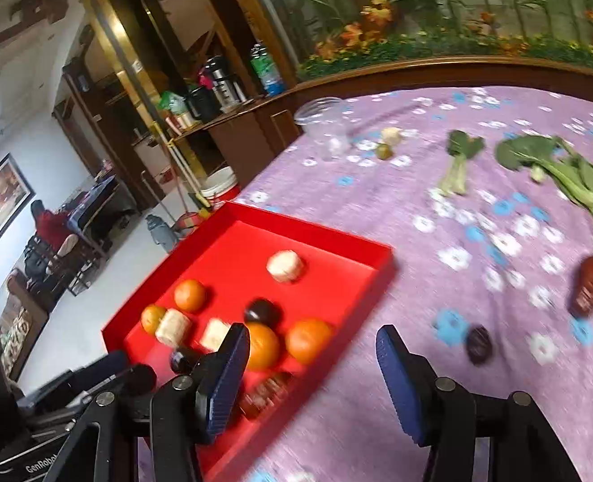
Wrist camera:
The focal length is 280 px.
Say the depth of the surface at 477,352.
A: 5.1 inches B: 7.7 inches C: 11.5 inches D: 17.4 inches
A
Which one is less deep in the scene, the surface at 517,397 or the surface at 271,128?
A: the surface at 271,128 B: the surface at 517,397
B
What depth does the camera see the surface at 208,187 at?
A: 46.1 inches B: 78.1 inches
B
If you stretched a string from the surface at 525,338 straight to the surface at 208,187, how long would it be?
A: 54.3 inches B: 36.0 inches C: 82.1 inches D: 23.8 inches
C
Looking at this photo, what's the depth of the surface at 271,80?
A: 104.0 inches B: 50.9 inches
B
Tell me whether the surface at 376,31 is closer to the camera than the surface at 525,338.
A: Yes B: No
B
